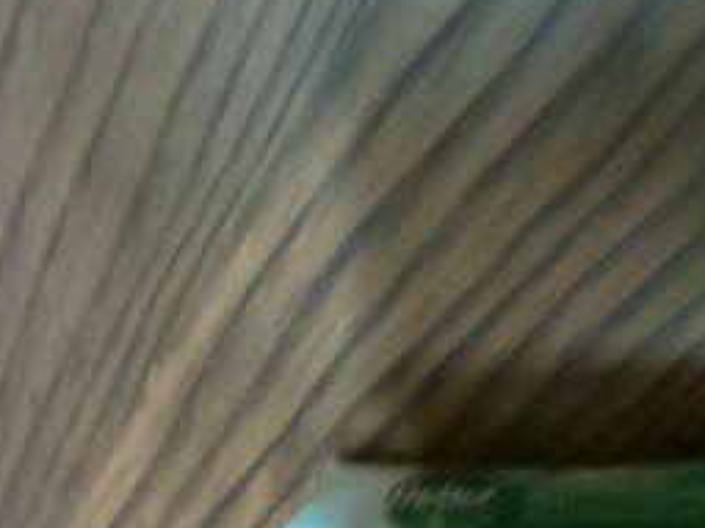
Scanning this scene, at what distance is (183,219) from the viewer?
0.15 m

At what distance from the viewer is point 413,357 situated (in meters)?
0.14

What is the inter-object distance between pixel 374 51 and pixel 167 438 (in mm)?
79

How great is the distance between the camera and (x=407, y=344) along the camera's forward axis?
5.64 inches

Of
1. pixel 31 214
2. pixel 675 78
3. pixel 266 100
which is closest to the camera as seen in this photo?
pixel 675 78

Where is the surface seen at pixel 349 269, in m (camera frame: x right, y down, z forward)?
(0.000, 0.001, 0.143)

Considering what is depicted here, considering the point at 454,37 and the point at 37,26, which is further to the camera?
the point at 37,26

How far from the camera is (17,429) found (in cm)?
17.9

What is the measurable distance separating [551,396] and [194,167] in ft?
0.22

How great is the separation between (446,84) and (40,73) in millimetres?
65

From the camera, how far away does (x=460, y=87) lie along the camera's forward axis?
127 millimetres

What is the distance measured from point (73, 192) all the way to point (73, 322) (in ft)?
0.08

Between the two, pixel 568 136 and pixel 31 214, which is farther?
pixel 31 214

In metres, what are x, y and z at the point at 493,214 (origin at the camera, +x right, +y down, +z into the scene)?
(0.021, -0.007, 0.131)

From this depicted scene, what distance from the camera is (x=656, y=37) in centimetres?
11.4

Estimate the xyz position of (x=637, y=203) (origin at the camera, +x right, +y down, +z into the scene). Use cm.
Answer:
(4.0, -0.9, 12.2)

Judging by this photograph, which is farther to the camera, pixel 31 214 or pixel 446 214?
pixel 31 214

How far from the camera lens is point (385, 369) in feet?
0.48

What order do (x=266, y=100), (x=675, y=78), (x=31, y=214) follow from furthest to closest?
(x=31, y=214) → (x=266, y=100) → (x=675, y=78)

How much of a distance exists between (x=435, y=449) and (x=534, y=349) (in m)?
0.03

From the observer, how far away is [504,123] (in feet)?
0.41

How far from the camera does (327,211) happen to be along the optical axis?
0.463 feet

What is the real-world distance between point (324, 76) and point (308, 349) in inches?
1.75
